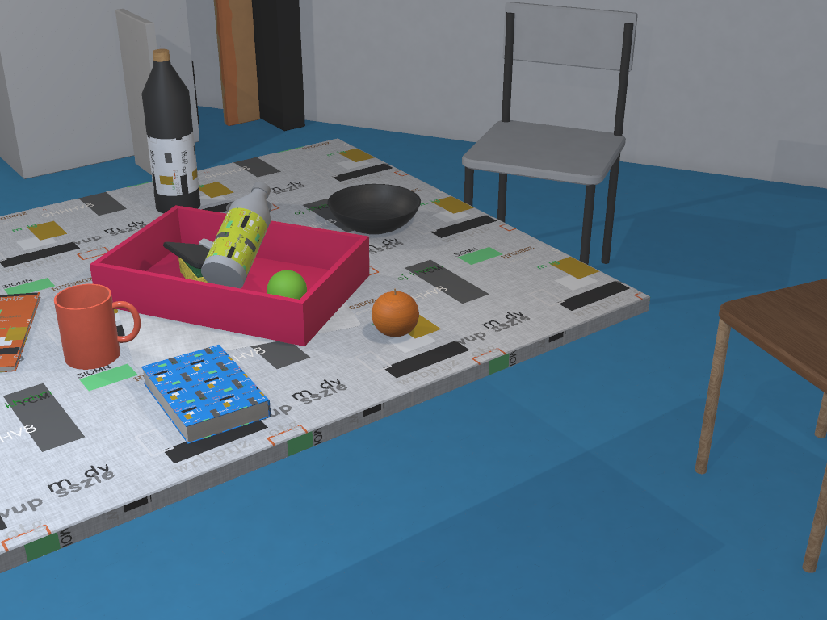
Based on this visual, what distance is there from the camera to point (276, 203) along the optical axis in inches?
82.93

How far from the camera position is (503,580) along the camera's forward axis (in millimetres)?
2254

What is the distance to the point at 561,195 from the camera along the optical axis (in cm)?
415.4

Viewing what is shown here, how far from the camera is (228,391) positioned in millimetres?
1450

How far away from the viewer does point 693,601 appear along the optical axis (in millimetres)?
2202

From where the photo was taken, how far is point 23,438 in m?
1.399

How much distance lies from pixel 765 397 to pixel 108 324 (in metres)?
1.963

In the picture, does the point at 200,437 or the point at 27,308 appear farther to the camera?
the point at 27,308

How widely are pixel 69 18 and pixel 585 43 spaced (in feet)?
6.890

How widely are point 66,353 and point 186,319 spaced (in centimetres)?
20.0

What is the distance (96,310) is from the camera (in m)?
1.516

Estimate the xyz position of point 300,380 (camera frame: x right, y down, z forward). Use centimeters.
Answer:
(-16.5, 10.3, 152.7)

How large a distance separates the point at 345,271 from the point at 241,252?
0.580ft

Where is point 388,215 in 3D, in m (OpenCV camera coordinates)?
(-0.050, -0.185, 2.044)

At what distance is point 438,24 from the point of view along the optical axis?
14.821 feet

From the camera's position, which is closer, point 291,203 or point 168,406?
point 168,406

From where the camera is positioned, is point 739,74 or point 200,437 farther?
point 739,74
